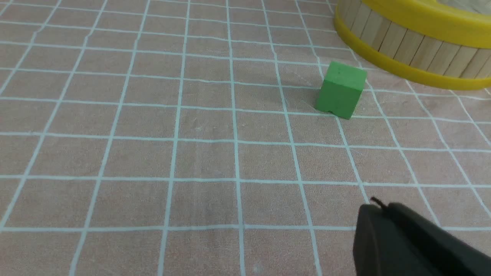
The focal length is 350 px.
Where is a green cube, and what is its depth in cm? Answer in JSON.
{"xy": [341, 90], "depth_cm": 30.1}
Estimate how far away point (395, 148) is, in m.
0.298
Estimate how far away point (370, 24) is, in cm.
37.6
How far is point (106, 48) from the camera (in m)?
0.343
